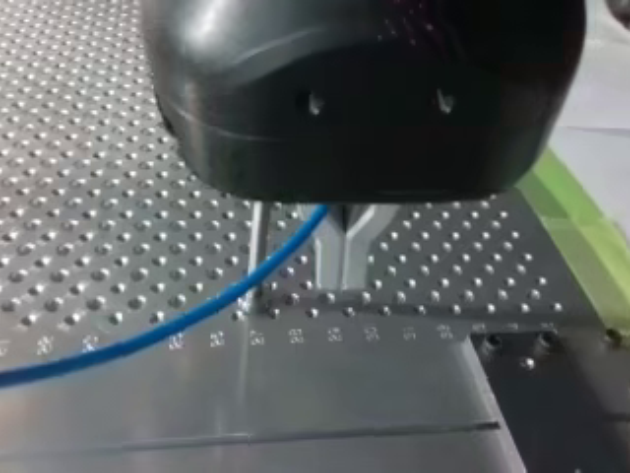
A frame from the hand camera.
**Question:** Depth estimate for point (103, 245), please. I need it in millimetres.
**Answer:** Looks like 331 millimetres.

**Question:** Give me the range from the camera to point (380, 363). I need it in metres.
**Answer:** Roughly 0.296 metres.

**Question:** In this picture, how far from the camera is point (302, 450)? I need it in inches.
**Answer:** 10.0 inches or so.

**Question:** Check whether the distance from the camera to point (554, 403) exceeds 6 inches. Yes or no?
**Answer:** Yes.

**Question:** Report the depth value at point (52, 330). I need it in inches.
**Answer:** About 11.1 inches.

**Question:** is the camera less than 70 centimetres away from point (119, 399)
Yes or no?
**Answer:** Yes.

